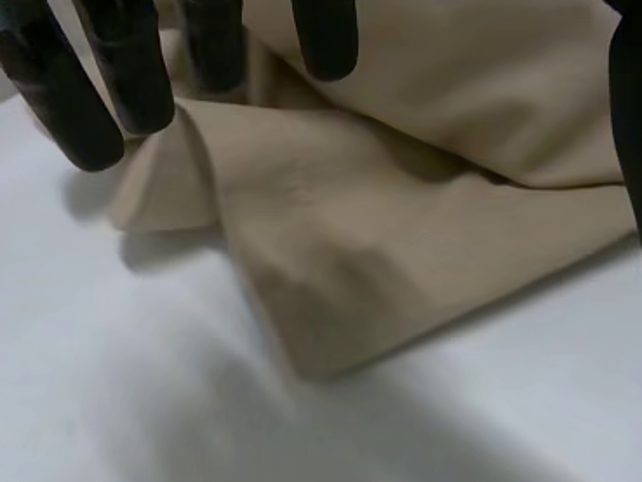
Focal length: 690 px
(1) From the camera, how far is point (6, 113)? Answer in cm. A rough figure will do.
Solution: Looking through the camera, point (6, 113) is about 63 cm away.
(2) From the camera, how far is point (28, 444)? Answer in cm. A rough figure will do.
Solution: Looking through the camera, point (28, 444) is about 24 cm away.
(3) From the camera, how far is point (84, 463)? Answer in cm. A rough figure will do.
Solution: Looking through the camera, point (84, 463) is about 22 cm away.
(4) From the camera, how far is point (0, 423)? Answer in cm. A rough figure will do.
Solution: Looking through the camera, point (0, 423) is about 25 cm away.
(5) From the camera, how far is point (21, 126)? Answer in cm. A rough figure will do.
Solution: Looking through the camera, point (21, 126) is about 56 cm away.
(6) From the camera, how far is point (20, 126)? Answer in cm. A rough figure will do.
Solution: Looking through the camera, point (20, 126) is about 56 cm away.
